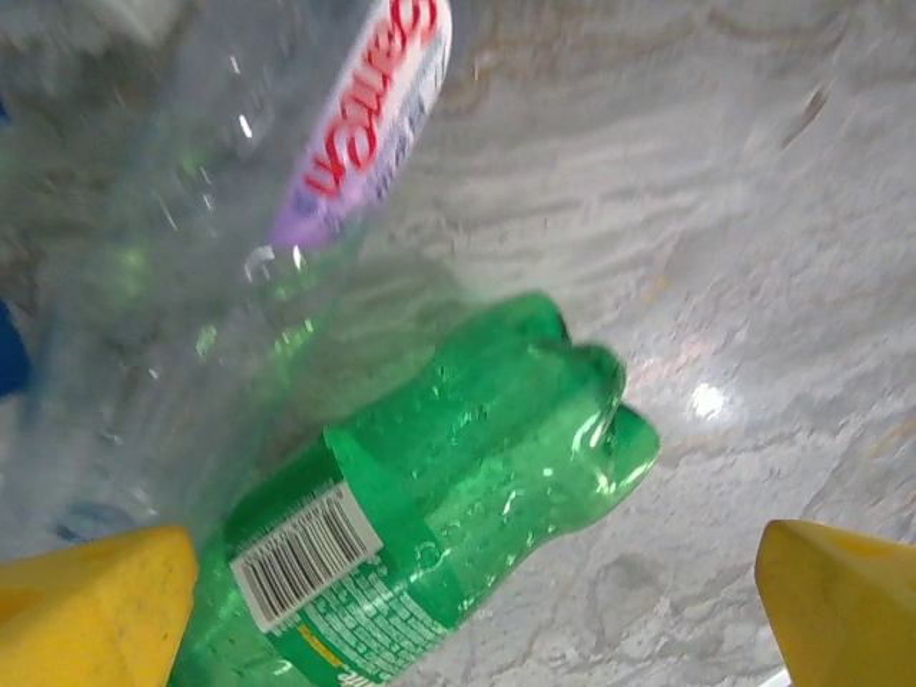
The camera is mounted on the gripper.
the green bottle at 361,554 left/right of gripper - Left.
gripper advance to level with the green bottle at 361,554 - 0.02 m.
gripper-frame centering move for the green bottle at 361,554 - Left: 0.02 m, then down: 0.02 m.
